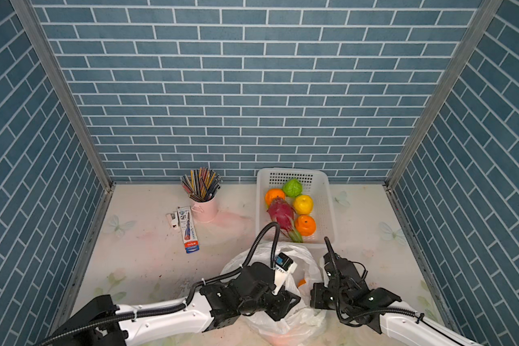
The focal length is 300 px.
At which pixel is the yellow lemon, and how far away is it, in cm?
(303, 203), 108.0 cm
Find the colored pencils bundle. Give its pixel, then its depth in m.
(201, 184), 1.055 m
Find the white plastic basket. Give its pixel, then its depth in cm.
(315, 183), 116.1 cm
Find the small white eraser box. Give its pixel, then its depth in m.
(173, 221), 1.082 m
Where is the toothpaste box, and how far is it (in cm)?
(187, 226), 107.9 cm
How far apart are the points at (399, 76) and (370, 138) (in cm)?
23.7
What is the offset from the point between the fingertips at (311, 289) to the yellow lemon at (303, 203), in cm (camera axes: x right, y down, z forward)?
2.1, -25.5, 21.1
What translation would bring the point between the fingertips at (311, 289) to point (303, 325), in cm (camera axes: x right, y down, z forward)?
-4.0, 7.8, -6.9
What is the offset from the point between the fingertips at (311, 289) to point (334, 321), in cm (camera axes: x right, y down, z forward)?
6.9, 9.5, 0.8
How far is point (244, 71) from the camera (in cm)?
91.6
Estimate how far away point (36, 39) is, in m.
0.817
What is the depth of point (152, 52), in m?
0.871
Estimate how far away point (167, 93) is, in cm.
97.1
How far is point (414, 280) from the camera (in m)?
0.962
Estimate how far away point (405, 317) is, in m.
0.550
